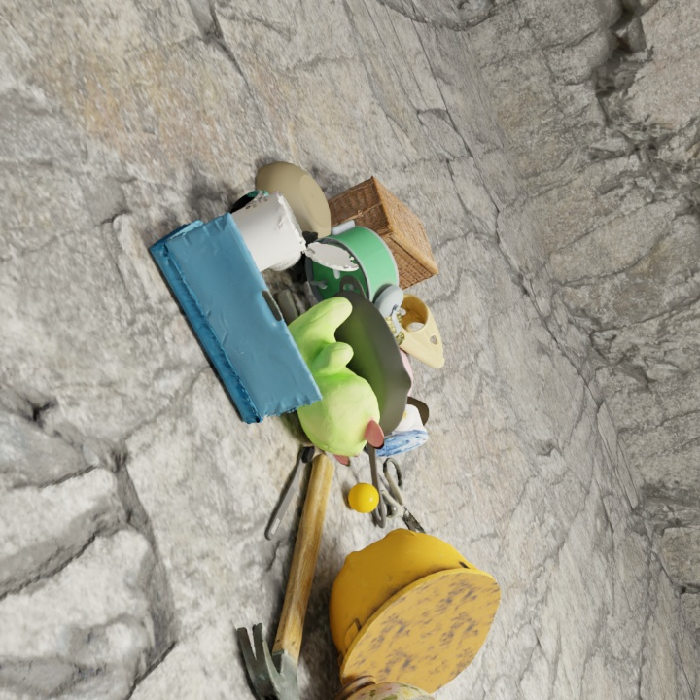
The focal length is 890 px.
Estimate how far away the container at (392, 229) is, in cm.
141.5
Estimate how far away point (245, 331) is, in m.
0.947
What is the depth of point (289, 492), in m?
1.042
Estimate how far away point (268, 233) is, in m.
1.126
